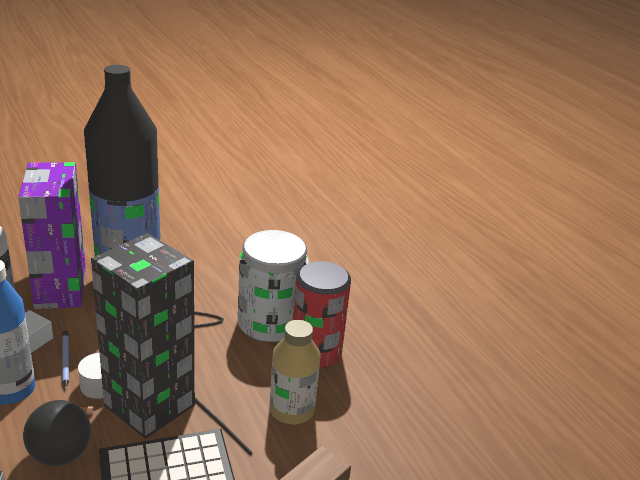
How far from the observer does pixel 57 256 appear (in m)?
0.978

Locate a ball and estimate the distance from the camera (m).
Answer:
(57, 433), 0.765 m

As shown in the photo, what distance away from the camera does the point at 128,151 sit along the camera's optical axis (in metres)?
0.930

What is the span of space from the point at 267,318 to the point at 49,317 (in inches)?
11.32

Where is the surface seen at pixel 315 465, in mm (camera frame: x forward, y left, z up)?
(803, 5, -234)

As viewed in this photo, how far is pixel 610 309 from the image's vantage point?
3.682 feet

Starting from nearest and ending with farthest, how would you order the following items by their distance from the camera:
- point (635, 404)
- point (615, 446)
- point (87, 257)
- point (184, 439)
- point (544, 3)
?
point (184, 439)
point (615, 446)
point (635, 404)
point (87, 257)
point (544, 3)

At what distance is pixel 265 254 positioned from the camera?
946 mm

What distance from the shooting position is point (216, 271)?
1122 millimetres

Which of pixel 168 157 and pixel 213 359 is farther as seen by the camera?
pixel 168 157

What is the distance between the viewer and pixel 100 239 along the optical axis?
3.288ft

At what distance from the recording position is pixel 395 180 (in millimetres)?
1413

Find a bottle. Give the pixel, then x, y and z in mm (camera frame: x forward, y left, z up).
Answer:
(121, 165), at (937, 241, 90)

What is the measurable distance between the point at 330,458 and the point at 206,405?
16.8 centimetres

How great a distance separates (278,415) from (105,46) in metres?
1.311

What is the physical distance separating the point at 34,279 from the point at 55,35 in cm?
113.8

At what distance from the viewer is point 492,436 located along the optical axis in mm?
888

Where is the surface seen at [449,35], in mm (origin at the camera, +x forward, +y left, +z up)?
(2210, -371, 585)

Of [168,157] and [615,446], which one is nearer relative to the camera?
[615,446]
